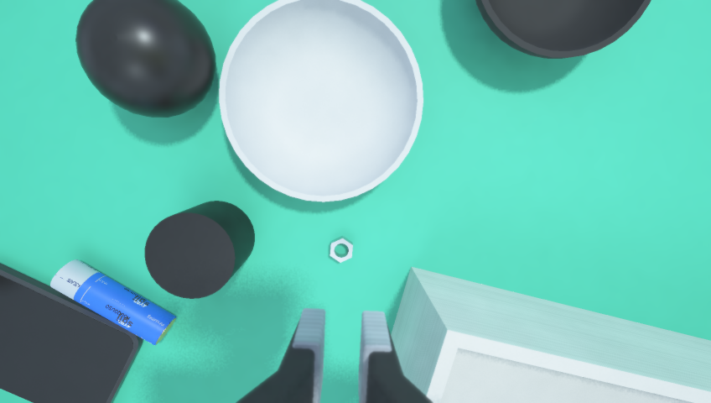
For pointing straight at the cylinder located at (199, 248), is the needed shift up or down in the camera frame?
Up from the camera's view.
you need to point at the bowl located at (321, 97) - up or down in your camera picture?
Go up to aim at the bowl located at (321, 97).
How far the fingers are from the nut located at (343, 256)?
It's 99 millimeters.
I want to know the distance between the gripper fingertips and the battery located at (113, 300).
About 156 millimeters straight-line.
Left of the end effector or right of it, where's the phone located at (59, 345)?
Left for the phone located at (59, 345).
